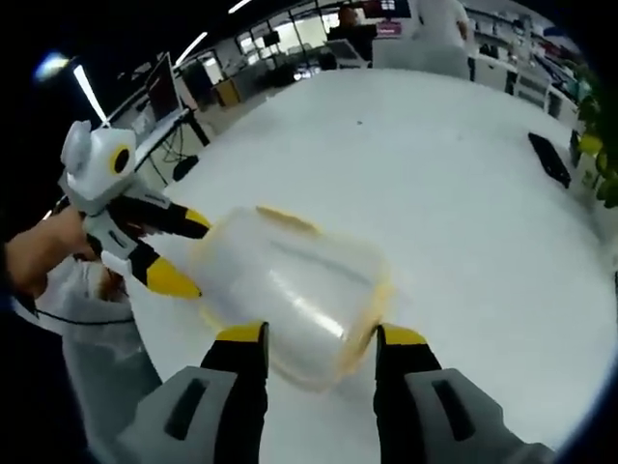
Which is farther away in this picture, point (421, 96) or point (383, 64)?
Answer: Point (383, 64)
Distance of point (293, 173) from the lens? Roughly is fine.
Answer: 32 centimeters
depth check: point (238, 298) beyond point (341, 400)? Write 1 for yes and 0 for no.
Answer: 1
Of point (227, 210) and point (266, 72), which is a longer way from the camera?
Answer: Point (266, 72)
